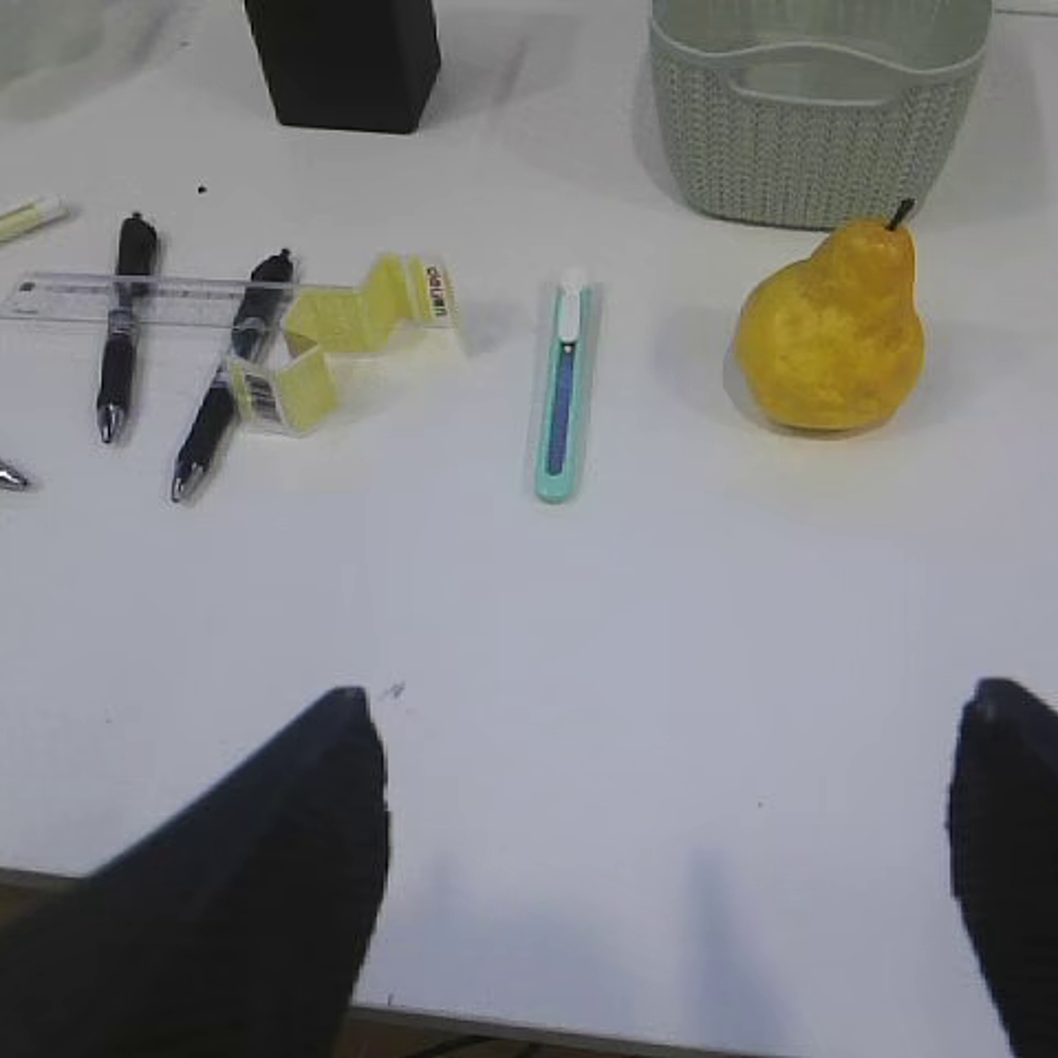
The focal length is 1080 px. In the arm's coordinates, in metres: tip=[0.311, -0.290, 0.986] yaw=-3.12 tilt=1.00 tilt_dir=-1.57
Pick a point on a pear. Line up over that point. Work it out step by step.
Pear: pixel (829, 336)
Spot straight below the gripper: (638, 1005)
Gap right in the image ≈ 0.072 m
Gap up in the image ≈ 0.222 m
Image right, in the arm's axes = (cos(yaw), sin(yaw)) = (cos(-3.12), sin(-3.12)) = (-1.000, -0.022)
Image up, in the arm's axes = (-sin(yaw), cos(yaw)) = (0.022, -1.000)
Move = gap right × image right + gap up × image up = 0.072 × (-1.000, -0.022) + 0.222 × (0.022, -1.000) = (-0.067, -0.224) m
Goal = tip + move = (0.311, -0.290) + (-0.067, -0.224) = (0.244, -0.514) m
Distance to move = √((-0.067)² + (-0.224)²) = 0.234 m
Lined up before moving (within 0.02 m)? 0.234 ≥ 0.02, so no
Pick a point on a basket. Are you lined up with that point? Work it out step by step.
Basket: pixel (814, 113)
Spot straight below the gripper: (638, 1005)
Gap right in the image ≈ 0.076 m
Gap up in the image ≈ 0.341 m
Image right, in the arm's axes = (cos(yaw), sin(yaw)) = (cos(-3.12), sin(-3.12)) = (-1.000, -0.022)
Image up, in the arm's axes = (-sin(yaw), cos(yaw)) = (0.022, -1.000)
Move = gap right × image right + gap up × image up = 0.076 × (-1.000, -0.022) + 0.341 × (0.022, -1.000) = (-0.068, -0.343) m
Goal = tip + move = (0.311, -0.290) + (-0.068, -0.343) = (0.243, -0.633) m
Distance to move = √((-0.068)² + (-0.343)²) = 0.350 m
Lined up (within 0.02 m)? 0.350 ≥ 0.02, so no
